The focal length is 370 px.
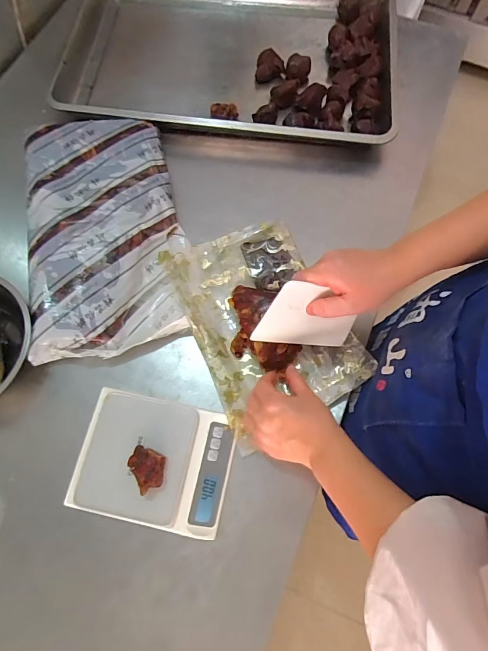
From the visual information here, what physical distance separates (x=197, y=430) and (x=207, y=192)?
15.55 inches

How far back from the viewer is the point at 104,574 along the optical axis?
0.45 metres

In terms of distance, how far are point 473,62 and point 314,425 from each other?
2.05 m

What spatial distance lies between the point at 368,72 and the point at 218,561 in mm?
803

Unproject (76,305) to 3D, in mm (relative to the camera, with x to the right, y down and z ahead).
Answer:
(-224, -26, 499)

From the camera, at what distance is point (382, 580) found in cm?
27.0

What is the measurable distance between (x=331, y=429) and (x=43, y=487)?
1.235 ft

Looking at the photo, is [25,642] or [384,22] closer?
[25,642]

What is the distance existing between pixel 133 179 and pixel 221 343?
28.4 centimetres

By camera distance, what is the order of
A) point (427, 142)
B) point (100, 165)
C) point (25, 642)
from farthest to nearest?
point (427, 142), point (100, 165), point (25, 642)

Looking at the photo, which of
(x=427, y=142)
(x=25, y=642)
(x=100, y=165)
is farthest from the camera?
(x=427, y=142)

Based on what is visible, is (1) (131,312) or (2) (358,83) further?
(2) (358,83)

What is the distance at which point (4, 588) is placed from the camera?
0.44 meters

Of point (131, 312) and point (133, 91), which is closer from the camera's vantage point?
point (131, 312)

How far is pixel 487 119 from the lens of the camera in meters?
1.70

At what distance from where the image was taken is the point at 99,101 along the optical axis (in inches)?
27.24

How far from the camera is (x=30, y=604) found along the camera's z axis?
43.8 cm

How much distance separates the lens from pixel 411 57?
0.72 metres

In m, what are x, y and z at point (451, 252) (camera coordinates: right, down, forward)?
(0.210, -0.074, 0.376)

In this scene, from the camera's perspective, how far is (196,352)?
1.741 ft

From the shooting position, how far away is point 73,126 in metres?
0.59

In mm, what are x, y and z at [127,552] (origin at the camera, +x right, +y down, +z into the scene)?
(-142, 278, 456)

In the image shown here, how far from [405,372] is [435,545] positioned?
17.3cm
